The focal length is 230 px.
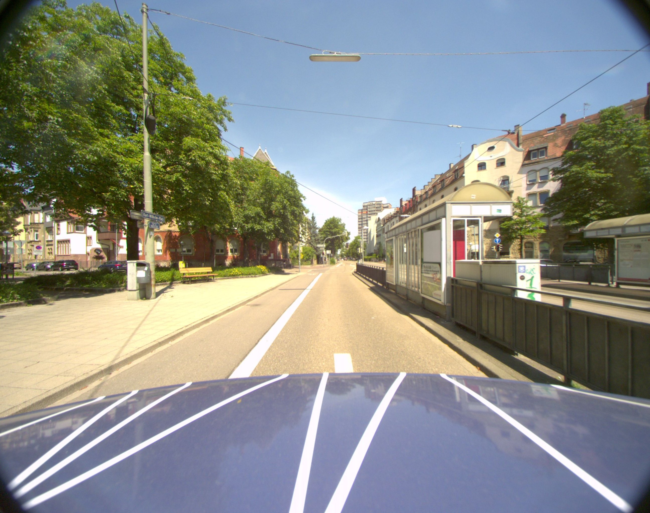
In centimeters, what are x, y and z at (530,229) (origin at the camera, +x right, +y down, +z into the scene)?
(2658, -380, 2966)

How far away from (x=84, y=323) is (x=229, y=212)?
469 inches

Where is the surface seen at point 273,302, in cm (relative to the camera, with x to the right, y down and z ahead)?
(-205, 170, 897)

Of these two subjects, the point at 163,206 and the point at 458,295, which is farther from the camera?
the point at 163,206

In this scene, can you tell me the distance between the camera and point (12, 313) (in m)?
6.10

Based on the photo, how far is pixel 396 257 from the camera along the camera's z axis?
8648 mm

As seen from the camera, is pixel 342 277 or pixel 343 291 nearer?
pixel 343 291

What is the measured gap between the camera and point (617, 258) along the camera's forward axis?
9624 millimetres

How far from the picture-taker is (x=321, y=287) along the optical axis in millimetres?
13298

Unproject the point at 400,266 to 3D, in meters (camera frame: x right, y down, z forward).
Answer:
(2.63, 0.28, 8.11)

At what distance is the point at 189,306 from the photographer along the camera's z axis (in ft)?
25.0

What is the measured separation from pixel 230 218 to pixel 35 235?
183 feet

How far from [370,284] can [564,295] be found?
8237 millimetres

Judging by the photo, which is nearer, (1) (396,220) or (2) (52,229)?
(2) (52,229)

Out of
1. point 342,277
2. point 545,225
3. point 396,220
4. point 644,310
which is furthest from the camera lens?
point 396,220

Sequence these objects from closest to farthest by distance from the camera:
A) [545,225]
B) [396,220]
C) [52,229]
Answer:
1. [545,225]
2. [52,229]
3. [396,220]

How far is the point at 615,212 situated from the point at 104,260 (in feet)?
217

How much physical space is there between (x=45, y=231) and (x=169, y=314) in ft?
206

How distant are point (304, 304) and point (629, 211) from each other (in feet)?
84.4

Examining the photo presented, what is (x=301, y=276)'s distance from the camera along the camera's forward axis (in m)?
22.0

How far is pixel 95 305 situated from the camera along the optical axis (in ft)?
24.2

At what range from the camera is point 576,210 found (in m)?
19.1

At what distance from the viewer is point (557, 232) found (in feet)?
103
